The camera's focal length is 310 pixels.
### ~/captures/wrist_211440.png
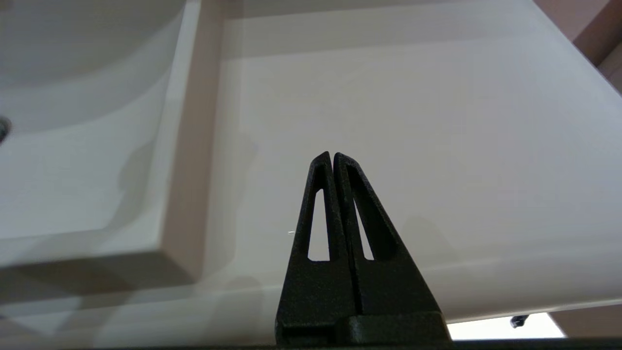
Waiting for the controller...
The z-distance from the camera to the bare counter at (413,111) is 28.2 cm.
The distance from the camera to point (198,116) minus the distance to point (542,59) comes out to -6.6 cm.
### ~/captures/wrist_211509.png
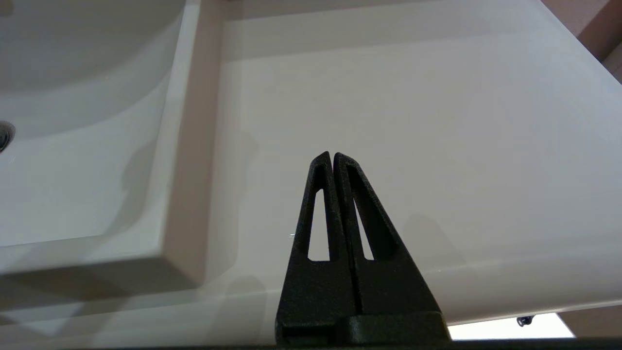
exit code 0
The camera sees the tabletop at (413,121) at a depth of 27.3 cm.
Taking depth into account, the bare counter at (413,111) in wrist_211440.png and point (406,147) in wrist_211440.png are 4.2 cm apart.
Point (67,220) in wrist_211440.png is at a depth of 26.6 cm.
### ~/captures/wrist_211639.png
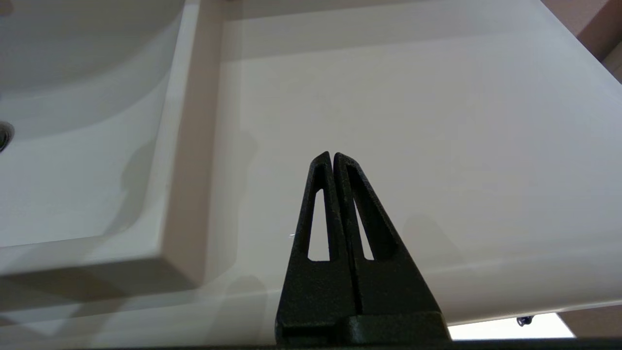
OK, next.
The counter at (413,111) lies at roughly 27.8 cm from the camera.
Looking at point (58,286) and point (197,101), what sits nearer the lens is point (58,286).
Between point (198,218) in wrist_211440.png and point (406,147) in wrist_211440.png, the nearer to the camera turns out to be point (198,218) in wrist_211440.png.
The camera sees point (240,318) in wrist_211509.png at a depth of 19.5 cm.
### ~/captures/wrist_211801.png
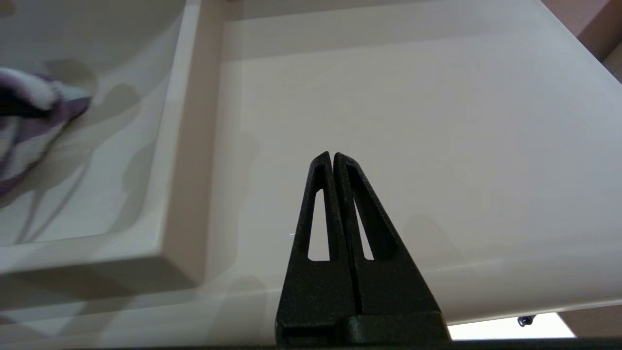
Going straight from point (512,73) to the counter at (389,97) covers 12.2 cm.
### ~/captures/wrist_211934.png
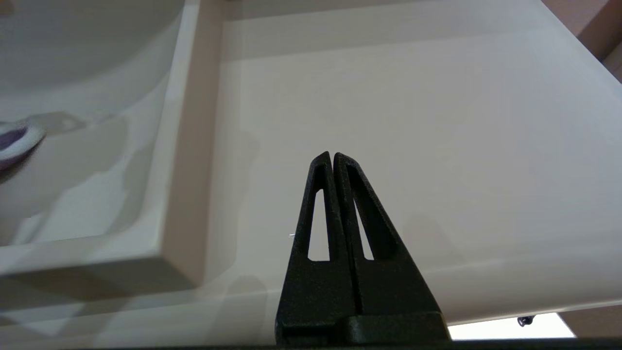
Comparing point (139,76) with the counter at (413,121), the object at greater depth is point (139,76).
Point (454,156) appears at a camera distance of 25.1 cm.
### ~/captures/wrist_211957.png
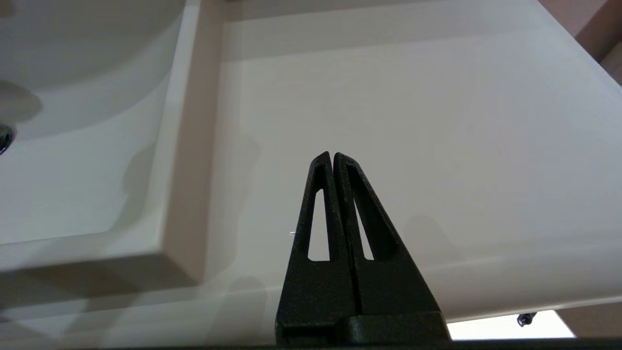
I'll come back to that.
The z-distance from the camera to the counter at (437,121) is 27.3 cm.
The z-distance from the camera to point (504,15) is 34.3 cm.
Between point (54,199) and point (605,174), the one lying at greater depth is point (54,199).
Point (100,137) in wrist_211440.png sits 32.2 cm from the camera.
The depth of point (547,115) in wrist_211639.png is 26.7 cm.
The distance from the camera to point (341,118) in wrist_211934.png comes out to 27.9 cm.
